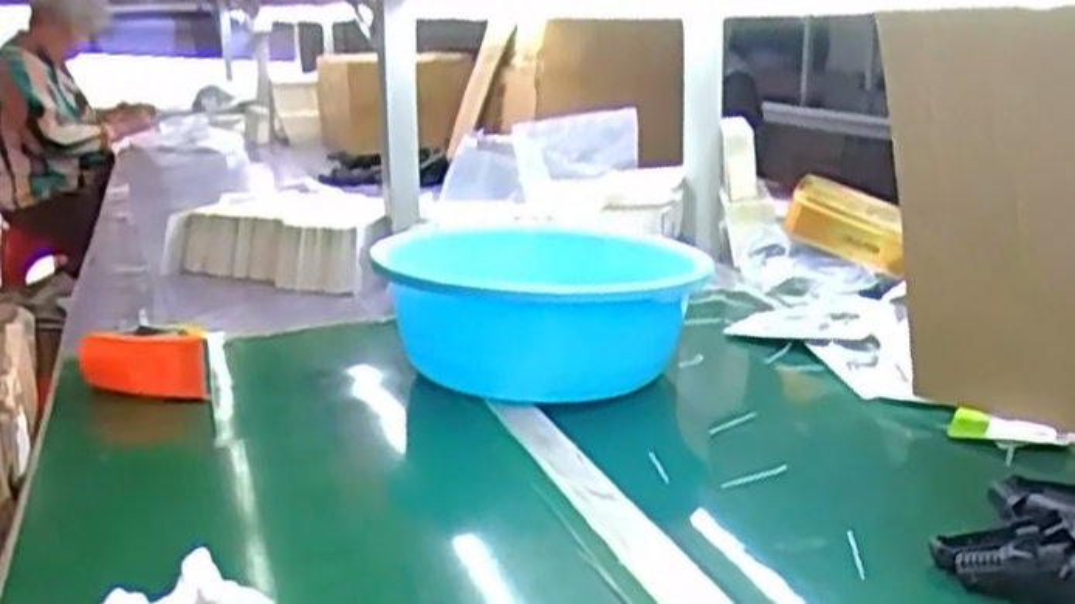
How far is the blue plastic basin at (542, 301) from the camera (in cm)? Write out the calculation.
Opposite edges: (370, 260), (713, 260)
True size ≈ 37.2 cm
Size in the image = 713 - 370 = 343 px
Focal length ≈ 1110 px
Distance = focal length * true size / size in the image = 1110 * 37.2 / 343 = 120.4 cm
